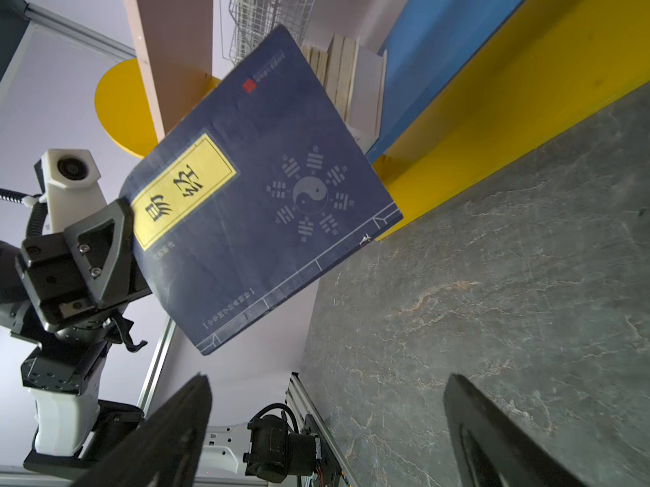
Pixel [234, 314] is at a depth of 18.4 cm.
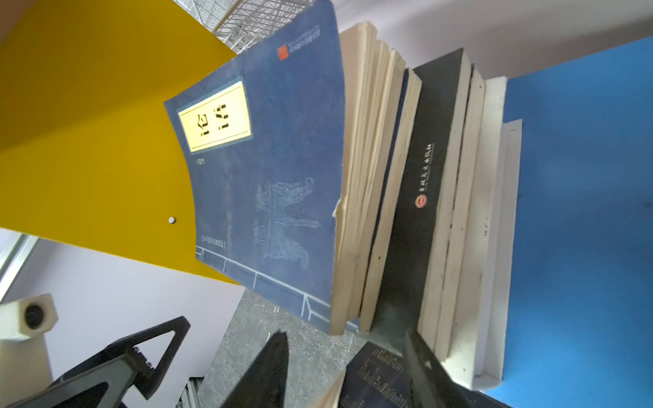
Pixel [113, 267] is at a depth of 55.0 cm.
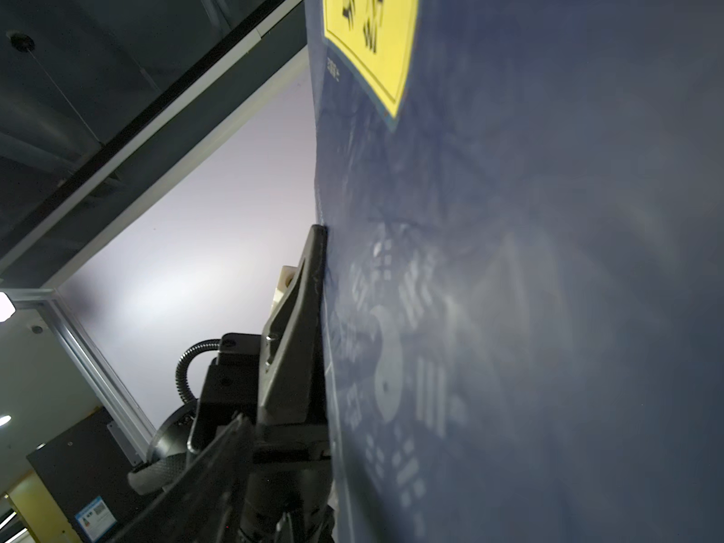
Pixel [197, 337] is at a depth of 67.4 cm.
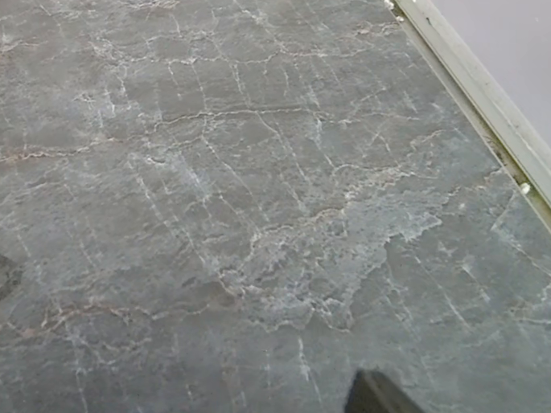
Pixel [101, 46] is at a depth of 23.6 cm.
